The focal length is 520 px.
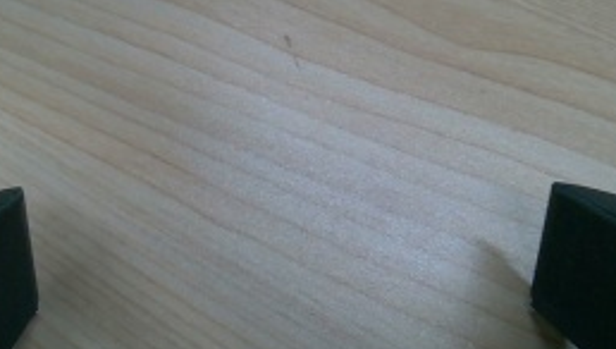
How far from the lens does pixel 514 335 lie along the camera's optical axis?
0.333 ft

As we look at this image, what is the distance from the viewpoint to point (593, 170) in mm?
119

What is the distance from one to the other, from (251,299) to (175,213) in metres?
0.023

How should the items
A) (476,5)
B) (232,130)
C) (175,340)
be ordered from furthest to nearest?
1. (476,5)
2. (232,130)
3. (175,340)

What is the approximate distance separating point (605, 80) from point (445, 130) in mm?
42

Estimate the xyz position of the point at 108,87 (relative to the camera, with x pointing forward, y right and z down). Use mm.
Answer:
(114, -46, -20)

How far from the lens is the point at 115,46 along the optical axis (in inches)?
4.70

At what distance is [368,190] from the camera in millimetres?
111

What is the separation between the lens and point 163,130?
0.365 feet

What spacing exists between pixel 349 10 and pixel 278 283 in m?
0.071

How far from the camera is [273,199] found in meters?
0.107

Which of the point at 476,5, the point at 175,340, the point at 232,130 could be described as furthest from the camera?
the point at 476,5

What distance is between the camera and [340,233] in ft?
0.348

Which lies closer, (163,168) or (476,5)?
(163,168)

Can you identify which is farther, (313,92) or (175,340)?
(313,92)

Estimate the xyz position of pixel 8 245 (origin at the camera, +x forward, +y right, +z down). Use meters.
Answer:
(0.070, -0.043, 0.010)

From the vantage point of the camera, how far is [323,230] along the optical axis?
10.6 cm

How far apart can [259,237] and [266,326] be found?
0.056ft

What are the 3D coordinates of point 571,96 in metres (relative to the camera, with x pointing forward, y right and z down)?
(0.127, 0.060, -0.018)

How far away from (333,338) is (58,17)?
0.323 feet

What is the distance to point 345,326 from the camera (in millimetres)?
98

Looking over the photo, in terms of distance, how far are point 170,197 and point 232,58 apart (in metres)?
0.038
